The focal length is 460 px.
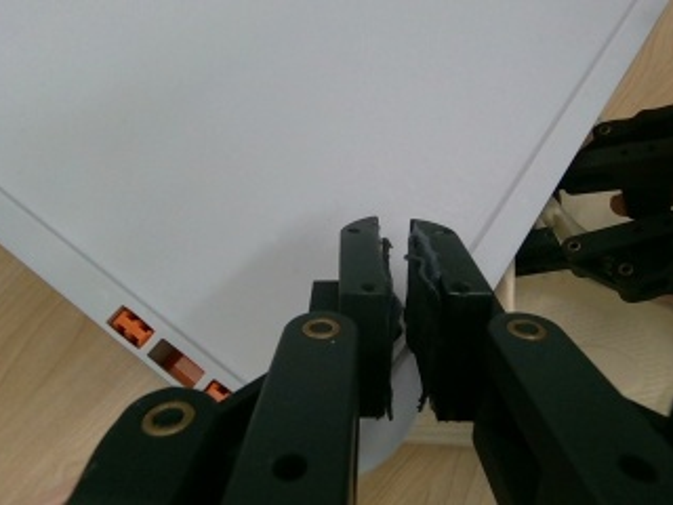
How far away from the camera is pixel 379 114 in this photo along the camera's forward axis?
0.437 feet

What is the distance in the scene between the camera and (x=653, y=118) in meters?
0.197

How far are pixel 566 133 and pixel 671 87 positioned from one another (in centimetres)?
34.4

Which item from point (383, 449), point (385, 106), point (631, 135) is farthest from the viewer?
point (631, 135)

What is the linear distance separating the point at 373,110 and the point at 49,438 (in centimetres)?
24.4

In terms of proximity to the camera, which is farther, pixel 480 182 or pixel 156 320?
pixel 480 182

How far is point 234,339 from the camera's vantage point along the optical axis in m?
0.100

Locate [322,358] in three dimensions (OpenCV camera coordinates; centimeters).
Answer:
(-0.2, 1.5, 6.5)

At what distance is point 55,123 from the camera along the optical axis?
12.4 centimetres

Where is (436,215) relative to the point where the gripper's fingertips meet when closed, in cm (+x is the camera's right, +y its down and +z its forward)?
(1.3, -1.2, 0.8)

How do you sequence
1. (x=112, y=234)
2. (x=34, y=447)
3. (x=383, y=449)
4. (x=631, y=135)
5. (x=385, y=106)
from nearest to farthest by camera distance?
(x=383, y=449)
(x=112, y=234)
(x=385, y=106)
(x=631, y=135)
(x=34, y=447)

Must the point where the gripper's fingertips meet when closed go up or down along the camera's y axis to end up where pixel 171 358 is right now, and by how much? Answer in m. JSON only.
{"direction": "down", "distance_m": 0.022}

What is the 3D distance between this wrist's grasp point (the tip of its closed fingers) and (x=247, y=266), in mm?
35

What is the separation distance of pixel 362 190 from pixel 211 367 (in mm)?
59

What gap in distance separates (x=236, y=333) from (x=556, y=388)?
0.068 metres

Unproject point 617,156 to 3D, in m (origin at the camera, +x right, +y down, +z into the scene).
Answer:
(0.126, -0.043, 0.201)

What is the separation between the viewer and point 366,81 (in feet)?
0.451

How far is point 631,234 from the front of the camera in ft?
0.572

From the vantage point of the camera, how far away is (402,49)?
143 mm

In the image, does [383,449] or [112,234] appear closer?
[383,449]

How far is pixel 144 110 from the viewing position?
5.04 inches

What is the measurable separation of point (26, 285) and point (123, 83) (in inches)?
8.12

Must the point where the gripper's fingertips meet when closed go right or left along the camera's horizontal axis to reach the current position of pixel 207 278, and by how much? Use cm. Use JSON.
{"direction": "left", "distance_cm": 4.4}

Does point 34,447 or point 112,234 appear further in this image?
point 34,447

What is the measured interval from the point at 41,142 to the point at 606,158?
8.57 inches

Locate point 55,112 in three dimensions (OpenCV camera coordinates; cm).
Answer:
(-7.6, -3.8, 12.6)

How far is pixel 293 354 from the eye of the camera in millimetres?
66
